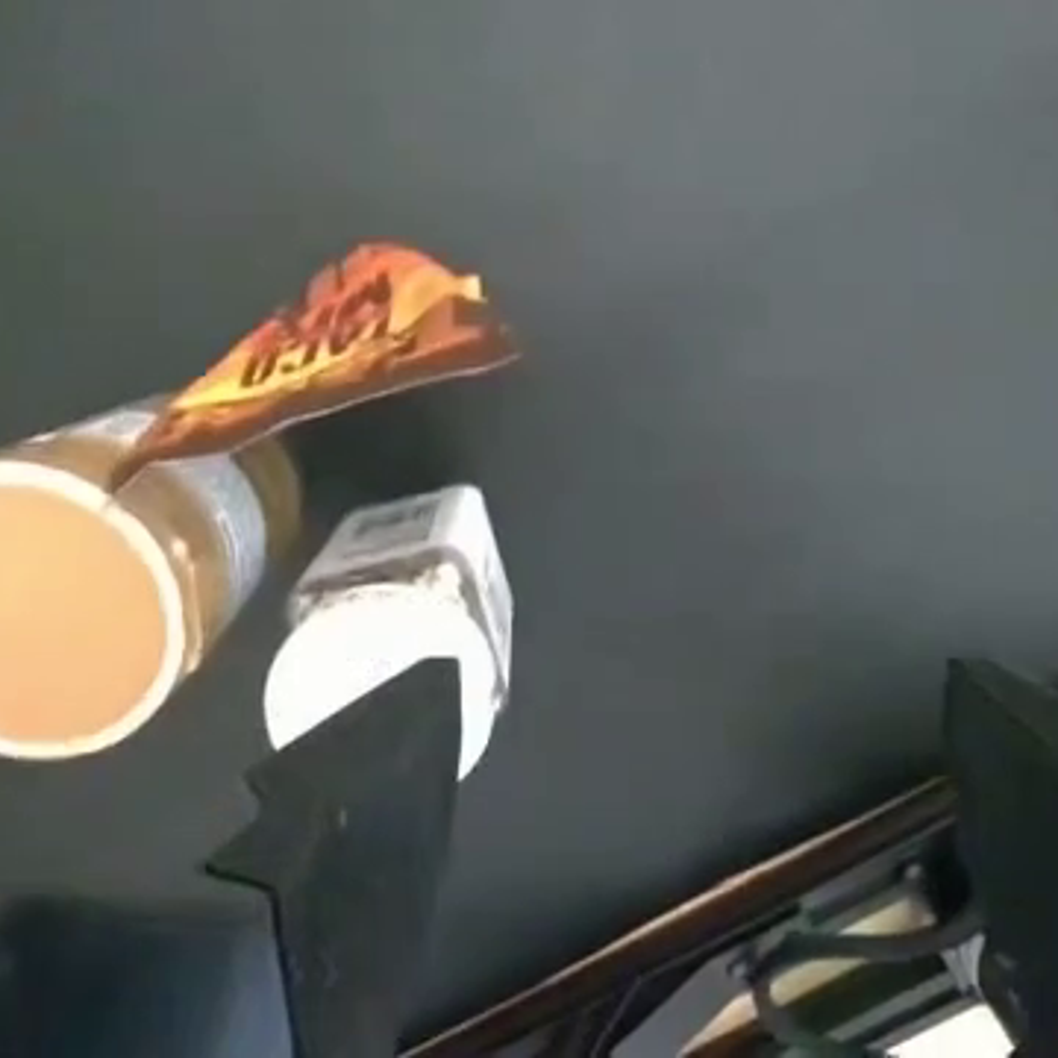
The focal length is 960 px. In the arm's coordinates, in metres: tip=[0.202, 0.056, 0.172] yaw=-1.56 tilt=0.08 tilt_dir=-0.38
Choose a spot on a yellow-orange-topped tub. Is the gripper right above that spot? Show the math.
Yellow-orange-topped tub: pixel (27, 612)
Spot straight below the gripper: (603, 432)
Offset right in the picture ≈ -0.106 m
Offset up in the picture ≈ -0.012 m
Picture right, in the arm's axes = (cos(yaw), sin(yaw)) = (cos(-1.56), sin(-1.56)) = (0.011, -1.000)
Picture up, in the arm's axes = (-sin(yaw), cos(yaw)) = (1.000, 0.011)
Move = offset right · picture right + offset up · picture up = -0.106 · (0.011, -1.000) + (-0.012) · (1.000, 0.011) = (-0.013, 0.106) m
Target = tip + move = (0.202, 0.056) + (-0.013, 0.106) = (0.189, 0.162) m
Length of the move = √((-0.013)² + 0.106²) = 0.107 m
Lined up (within 0.02 m)? 0.107 ≥ 0.02, so no
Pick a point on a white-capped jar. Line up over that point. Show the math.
White-capped jar: pixel (395, 612)
Spot straight below the gripper: (603, 432)
Offset right in the picture ≈ -0.044 m
Offset up in the picture ≈ -0.018 m
Picture right, in the arm's axes = (cos(yaw), sin(yaw)) = (cos(-1.56), sin(-1.56)) = (0.011, -1.000)
Picture up, in the arm's axes = (-sin(yaw), cos(yaw)) = (1.000, 0.011)
Move = offset right · picture right + offset up · picture up = -0.044 · (0.011, -1.000) + (-0.018) · (1.000, 0.011) = (-0.018, 0.044) m
Target = tip + move = (0.202, 0.056) + (-0.018, 0.044) = (0.184, 0.100) m
Length of the move = √((-0.018)² + 0.044²) = 0.048 m
Lined up already (within 0.02 m)? 0.048 ≥ 0.02, so no
